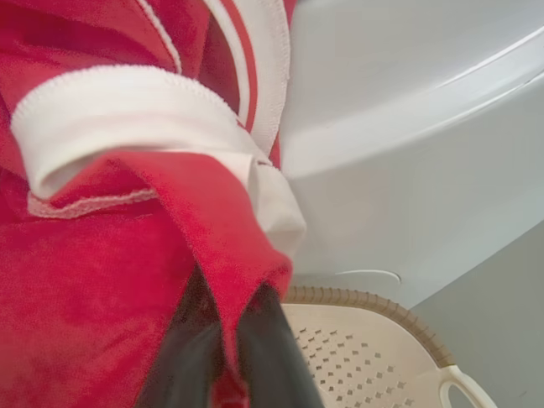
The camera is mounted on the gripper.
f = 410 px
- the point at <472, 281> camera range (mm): 537
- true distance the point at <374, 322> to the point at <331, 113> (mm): 168
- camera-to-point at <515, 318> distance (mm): 527
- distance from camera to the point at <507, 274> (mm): 562
